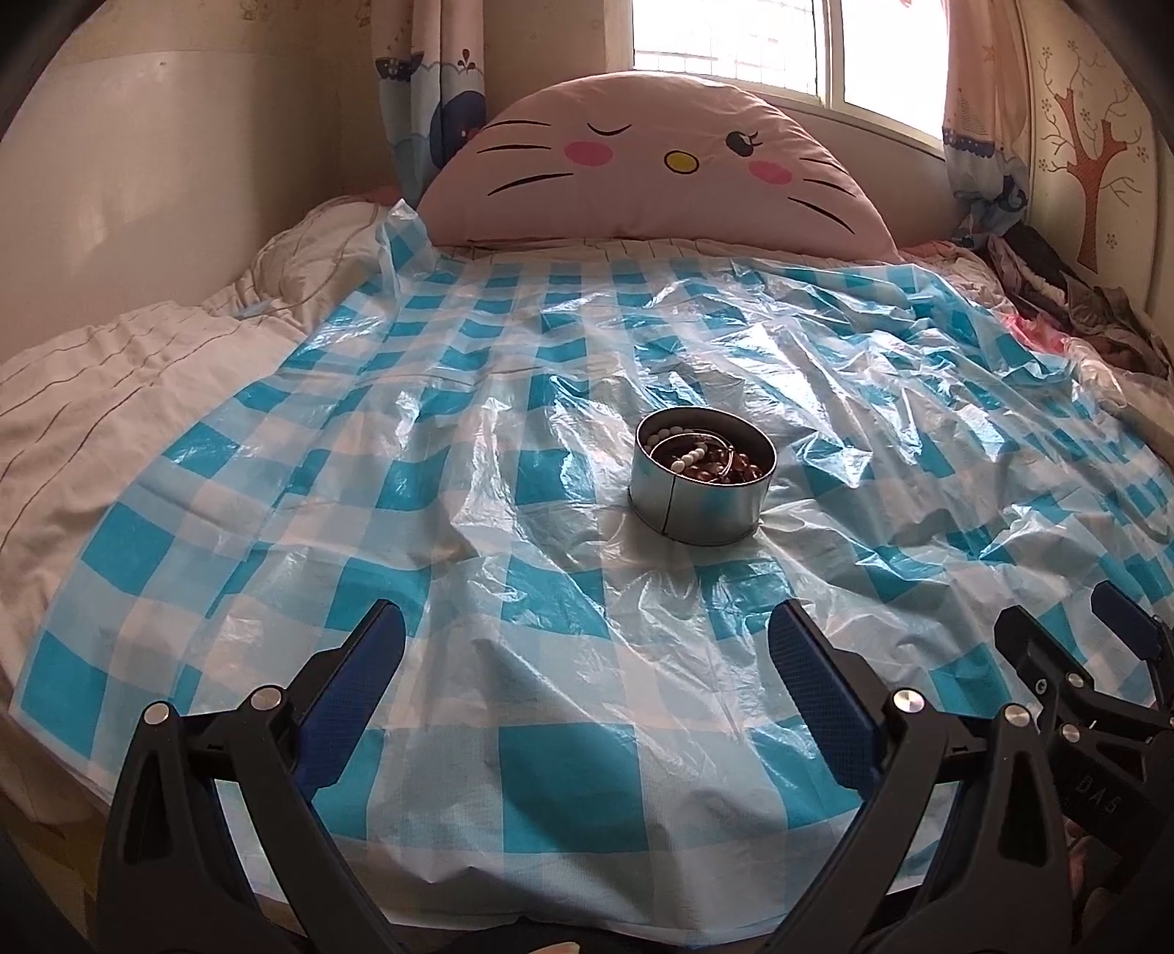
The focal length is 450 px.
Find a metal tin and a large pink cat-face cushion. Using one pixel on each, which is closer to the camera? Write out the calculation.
Metal tin: at (690, 511), depth ≈ 27.5 cm
Large pink cat-face cushion: at (617, 153), depth ≈ 77.0 cm
Comparison: 27.5 < 77.0
Answer: metal tin
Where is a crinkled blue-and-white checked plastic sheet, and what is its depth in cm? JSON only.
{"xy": [585, 740], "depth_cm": 15.6}
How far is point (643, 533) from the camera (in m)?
0.289
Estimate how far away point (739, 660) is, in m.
0.208
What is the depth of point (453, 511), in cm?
28.2
